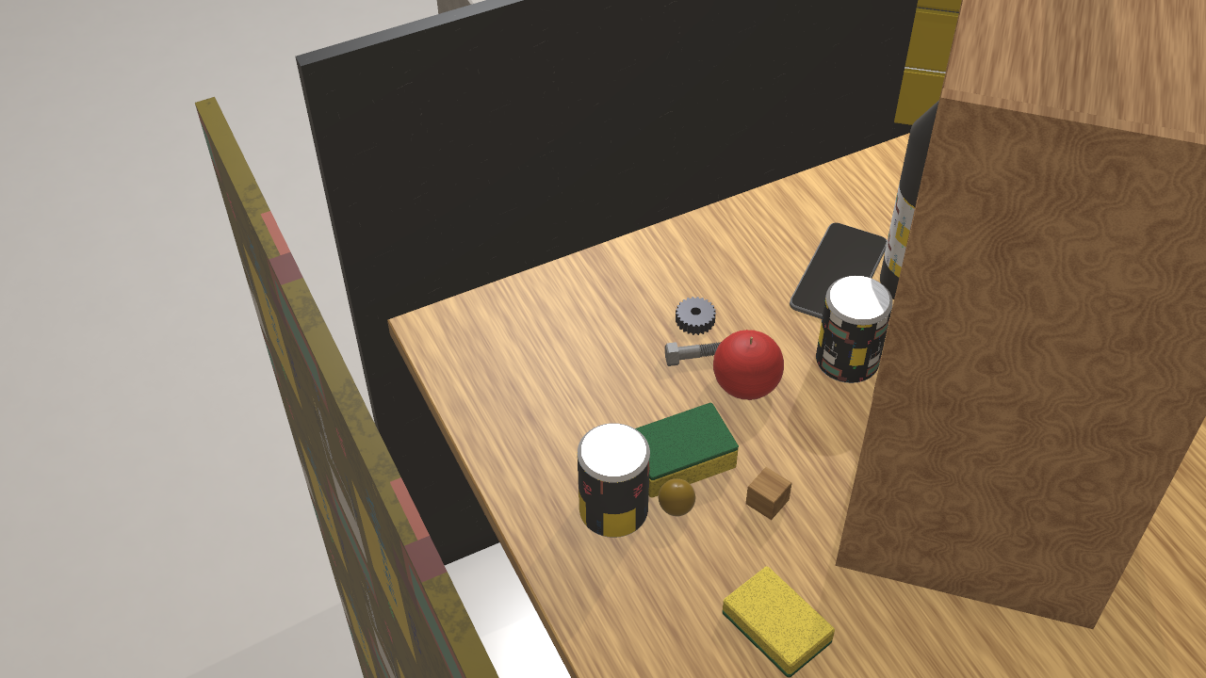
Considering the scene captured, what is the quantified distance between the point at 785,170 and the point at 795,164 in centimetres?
1.8

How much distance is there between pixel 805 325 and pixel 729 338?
0.14m

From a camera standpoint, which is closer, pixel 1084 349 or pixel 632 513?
pixel 1084 349

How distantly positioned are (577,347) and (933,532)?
1.606ft

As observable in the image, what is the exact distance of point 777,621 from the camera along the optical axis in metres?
1.37

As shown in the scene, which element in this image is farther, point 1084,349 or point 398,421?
point 398,421

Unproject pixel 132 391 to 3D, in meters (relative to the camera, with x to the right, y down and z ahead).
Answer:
(-0.899, 0.100, 2.641)

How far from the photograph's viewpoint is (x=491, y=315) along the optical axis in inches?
65.80

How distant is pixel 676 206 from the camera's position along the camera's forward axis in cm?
200.3

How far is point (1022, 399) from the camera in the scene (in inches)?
46.17

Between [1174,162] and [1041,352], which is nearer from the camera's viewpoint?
[1174,162]

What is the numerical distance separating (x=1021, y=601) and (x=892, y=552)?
0.453ft

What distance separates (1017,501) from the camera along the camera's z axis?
1275 millimetres

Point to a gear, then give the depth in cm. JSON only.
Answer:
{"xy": [695, 315], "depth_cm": 164.8}

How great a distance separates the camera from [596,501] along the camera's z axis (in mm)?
1415

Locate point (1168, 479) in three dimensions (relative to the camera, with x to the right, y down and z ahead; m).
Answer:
(0.488, 0.122, 1.193)

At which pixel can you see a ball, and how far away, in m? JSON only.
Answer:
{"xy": [676, 497], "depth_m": 1.453}

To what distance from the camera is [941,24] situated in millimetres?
2697

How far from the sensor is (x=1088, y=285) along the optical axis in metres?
1.06
